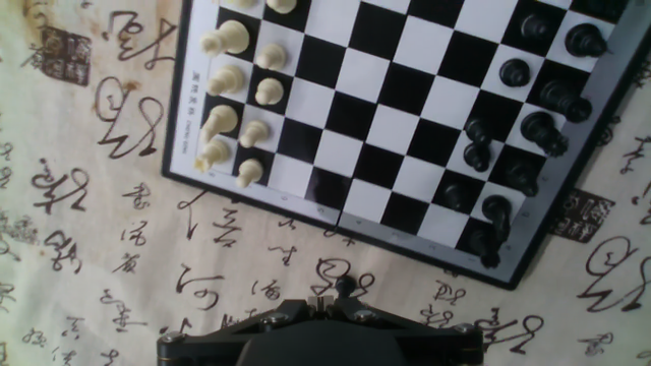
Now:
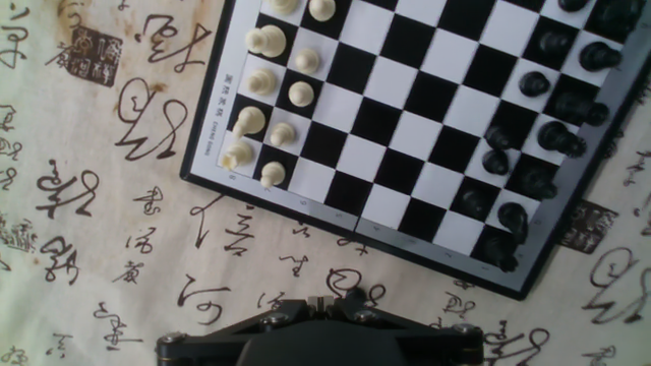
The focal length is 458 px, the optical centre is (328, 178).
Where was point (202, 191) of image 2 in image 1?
[186, 187]
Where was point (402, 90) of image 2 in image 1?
[375, 83]
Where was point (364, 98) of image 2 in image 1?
[336, 92]
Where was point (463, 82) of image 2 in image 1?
[439, 73]
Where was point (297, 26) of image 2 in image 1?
[260, 20]
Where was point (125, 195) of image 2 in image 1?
[114, 191]
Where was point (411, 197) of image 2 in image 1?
[392, 191]
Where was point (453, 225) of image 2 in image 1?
[436, 218]
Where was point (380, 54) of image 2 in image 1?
[349, 46]
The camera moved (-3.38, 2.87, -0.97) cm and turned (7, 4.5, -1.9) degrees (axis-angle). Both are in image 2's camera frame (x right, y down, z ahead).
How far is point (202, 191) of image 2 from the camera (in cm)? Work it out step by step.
Same point in image 1: (186, 187)
Lens distortion: small
Without the rotation = (186, 187) rotated by (-7, -4.5, 1.9) degrees = (143, 239)
Parallax in x = 143 - 202 = -59 px
Pixels from centre = 143 - 328 = -185 px
Depth = (focal length * move right - pixels from centre * move ahead) / parallax = (458 * (-3.38) - (-185) * (-0.97)) / (-59) = (-1548.04 - 179.45) / (-59) = -1727.49 / (-59) = 29.3 cm
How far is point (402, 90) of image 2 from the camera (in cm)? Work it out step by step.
Same point in image 1: (375, 83)
Lens distortion: small
Without the rotation = (375, 83) rotated by (-7, -4.5, 1.9) degrees = (340, 142)
Parallax in x = 340 - 402 = -62 px
Pixels from centre = 340 - 328 = 12 px
Depth = (focal length * move right - pixels from centre * move ahead) / parallax = (458 * (-3.38) - 12 * (-0.97)) / (-62) = (-1548.04 - (-11.64)) / (-62) = -1536.4 / (-62) = 24.8 cm
